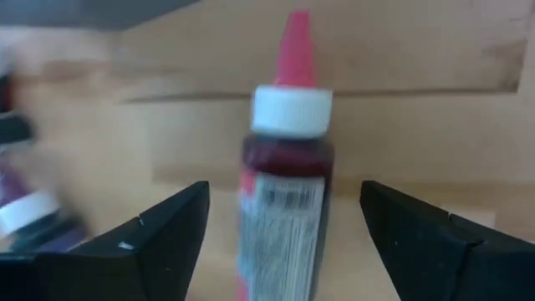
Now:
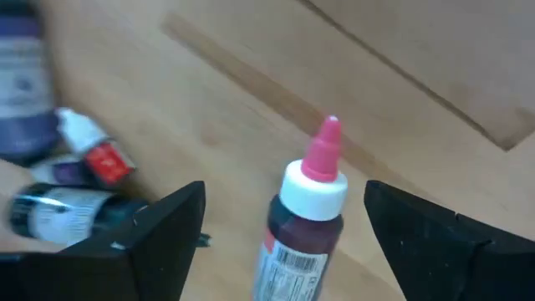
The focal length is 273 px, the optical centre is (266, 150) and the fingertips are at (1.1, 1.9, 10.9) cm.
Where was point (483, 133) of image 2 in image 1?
[472, 92]
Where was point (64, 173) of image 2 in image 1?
out of view
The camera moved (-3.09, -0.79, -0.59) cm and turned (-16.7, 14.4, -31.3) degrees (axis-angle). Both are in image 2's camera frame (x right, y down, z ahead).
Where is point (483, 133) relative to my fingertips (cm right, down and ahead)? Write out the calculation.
Match in image 1: (472, 92)
Lens distortion: small
Corrected for the turn = (472, 92) rotated by (16.7, -14.4, 31.3) degrees = (408, 112)
Disparity in x = 408 − 483 = -75 px
Pixels from centre = 408 − 266 = 142 px
Depth = (focal length × move right − pixels from centre × move ahead) / disparity = (273 × (-3.09) − 142 × (-0.59)) / (-75) = (-843.57 − (-83.78)) / (-75) = -759.79 / (-75) = 10.1 cm
Right of the camera ≈ 8.2 cm
Down from the camera ≈ -0.6 cm
Offset = (right, down, depth) − fingertips = (8.2, -0.6, 10.1) − (1.1, 1.9, 10.9) = (7.1, -2.5, -0.8) cm
Between the fingers? no
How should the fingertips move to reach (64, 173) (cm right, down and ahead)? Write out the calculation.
Match in image 1: out of view, so can't triangulate
Estimated depth ≈ 15.8 cm
Right of the camera = (x − centre x) × depth / focal length = (64 − 266) × 15.8 / 273 = -11.7 cm
Down from the camera = (y − centre y) × depth / focal length = (173 − 150) × 15.8 / 273 = 1.3 cm
Offset = (right, down, depth) − fingertips = (-11.7, 1.3, 15.8) − (1.1, 1.9, 10.9) = (-12.8, -0.6, 4.9) cm
Between the fingers? no
